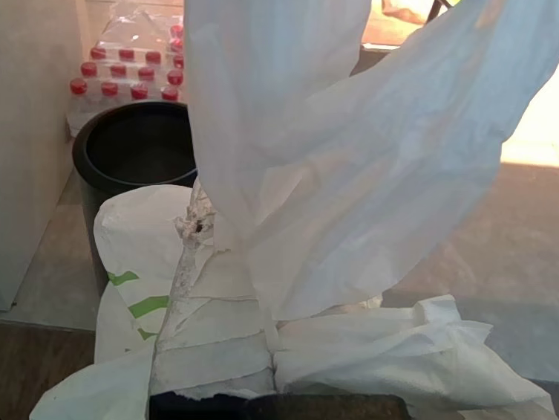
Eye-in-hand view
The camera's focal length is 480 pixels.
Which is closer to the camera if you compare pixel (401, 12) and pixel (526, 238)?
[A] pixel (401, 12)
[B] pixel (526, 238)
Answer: B
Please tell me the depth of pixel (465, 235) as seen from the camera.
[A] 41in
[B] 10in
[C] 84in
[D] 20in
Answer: A
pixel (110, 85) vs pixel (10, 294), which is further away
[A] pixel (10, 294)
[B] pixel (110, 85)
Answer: B
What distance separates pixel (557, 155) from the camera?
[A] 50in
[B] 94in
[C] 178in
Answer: A
